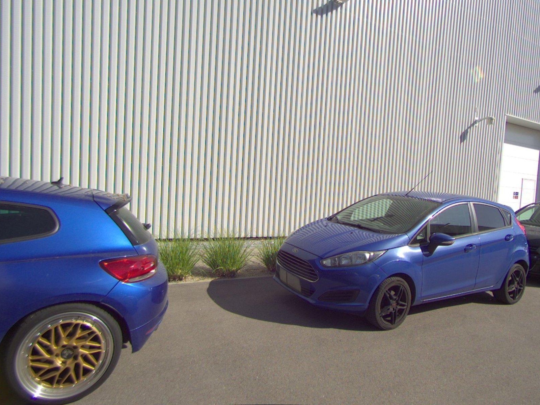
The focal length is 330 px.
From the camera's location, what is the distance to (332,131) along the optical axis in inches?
347

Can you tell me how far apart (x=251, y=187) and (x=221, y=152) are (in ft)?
3.55

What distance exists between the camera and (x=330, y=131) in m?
8.81

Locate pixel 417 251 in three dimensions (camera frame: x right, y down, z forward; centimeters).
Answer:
(166, 53, 372)

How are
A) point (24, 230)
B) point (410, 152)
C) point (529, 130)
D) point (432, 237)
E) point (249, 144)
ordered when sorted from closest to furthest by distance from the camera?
point (24, 230), point (432, 237), point (249, 144), point (410, 152), point (529, 130)

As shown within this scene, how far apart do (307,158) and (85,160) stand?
498cm

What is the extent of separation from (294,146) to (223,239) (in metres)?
3.88

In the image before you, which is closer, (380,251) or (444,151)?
(380,251)

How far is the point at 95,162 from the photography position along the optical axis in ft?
20.7

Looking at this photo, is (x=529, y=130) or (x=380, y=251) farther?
(x=529, y=130)

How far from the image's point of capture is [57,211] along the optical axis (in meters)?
2.25

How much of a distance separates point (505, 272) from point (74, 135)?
7376 millimetres

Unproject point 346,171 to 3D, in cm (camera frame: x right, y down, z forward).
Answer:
(210, -82, 913)

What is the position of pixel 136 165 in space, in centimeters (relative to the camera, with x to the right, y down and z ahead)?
(-267, -70, 668)

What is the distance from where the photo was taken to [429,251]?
380 centimetres

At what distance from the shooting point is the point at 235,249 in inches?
202

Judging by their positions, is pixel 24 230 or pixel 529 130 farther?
pixel 529 130

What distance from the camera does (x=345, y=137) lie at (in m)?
9.02

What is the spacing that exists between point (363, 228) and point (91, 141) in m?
5.23

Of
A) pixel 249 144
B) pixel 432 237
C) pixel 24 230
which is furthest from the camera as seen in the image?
pixel 249 144

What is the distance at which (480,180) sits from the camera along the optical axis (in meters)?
12.1

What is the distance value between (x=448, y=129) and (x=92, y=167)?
10484mm

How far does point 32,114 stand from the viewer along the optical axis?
575cm
